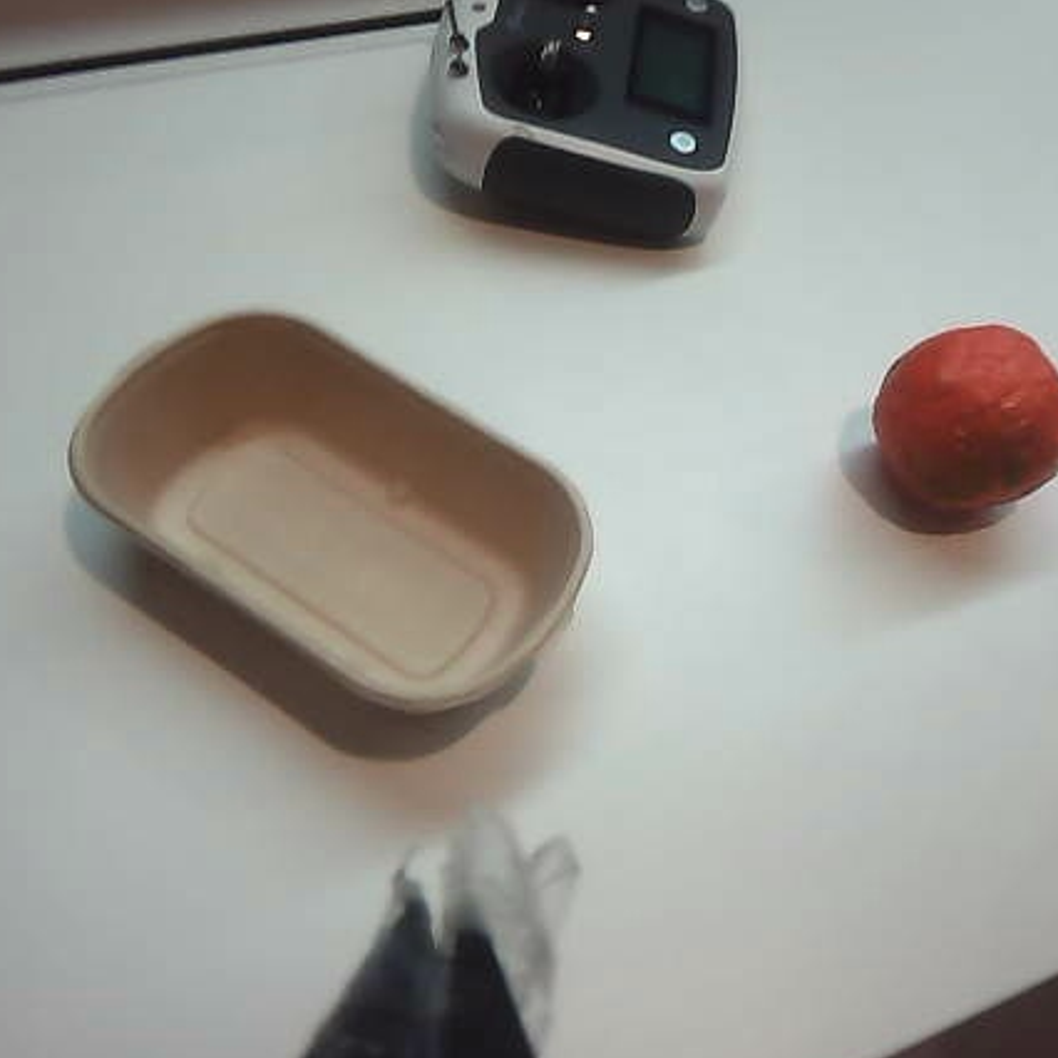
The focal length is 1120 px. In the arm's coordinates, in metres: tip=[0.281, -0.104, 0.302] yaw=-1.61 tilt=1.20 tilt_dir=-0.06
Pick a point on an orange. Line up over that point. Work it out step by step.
Orange: pixel (969, 418)
Spot straight below the gripper: below the picture
Error right in the picture ≈ 0.178 m
Error up in the picture ≈ 0.267 m
Picture right, in the arm's axes = (cos(yaw), sin(yaw)) = (cos(-1.61), sin(-1.61)) = (-0.039, -0.999)
Picture up, in the arm's axes = (-sin(yaw), cos(yaw)) = (0.999, -0.039)
Move = error right × picture right + error up × picture up = 0.178 × (-0.039, -0.999) + 0.267 × (0.999, -0.039) = (0.260, -0.188) m
New position = tip + move = (0.281, -0.104) + (0.260, -0.188) = (0.541, -0.292) m
Length of the move = √(0.260² + (-0.188)²) = 0.321 m
Lined up to begin with (within 0.02 m)? 0.321 ≥ 0.02, so no
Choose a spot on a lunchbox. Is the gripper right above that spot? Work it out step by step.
Lunchbox: pixel (339, 550)
Spot straight below the gripper: below the picture
Error right in the picture ≈ -0.061 m
Error up in the picture ≈ 0.232 m
Picture right, in the arm's axes = (cos(yaw), sin(yaw)) = (cos(-1.61), sin(-1.61)) = (-0.039, -0.999)
Picture up, in the arm's axes = (-sin(yaw), cos(yaw)) = (0.999, -0.039)
Move = error right × picture right + error up × picture up = -0.061 × (-0.039, -0.999) + 0.232 × (0.999, -0.039) = (0.234, 0.052) m
New position = tip + move = (0.281, -0.104) + (0.234, 0.052) = (0.515, -0.052) m
Length of the move = √(0.234² + 0.052²) = 0.240 m
Lined up (within 0.02 m)? 0.240 ≥ 0.02, so no
